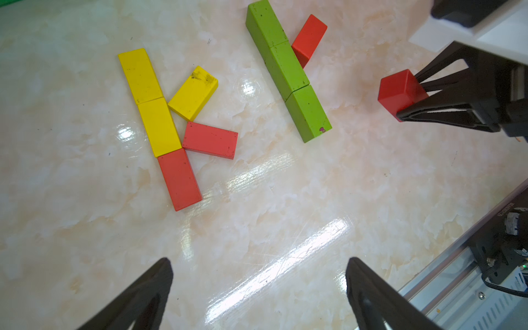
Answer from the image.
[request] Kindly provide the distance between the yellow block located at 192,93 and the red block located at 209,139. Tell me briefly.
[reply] 5.7 centimeters or so.
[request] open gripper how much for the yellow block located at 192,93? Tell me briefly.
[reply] 3.3 centimeters
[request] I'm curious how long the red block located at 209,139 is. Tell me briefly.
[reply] Somewhere around 5.9 centimeters.
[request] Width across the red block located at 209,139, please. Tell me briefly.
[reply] Somewhere near 3.1 centimeters.
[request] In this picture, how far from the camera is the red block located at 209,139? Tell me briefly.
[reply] I'd estimate 21.6 centimeters.
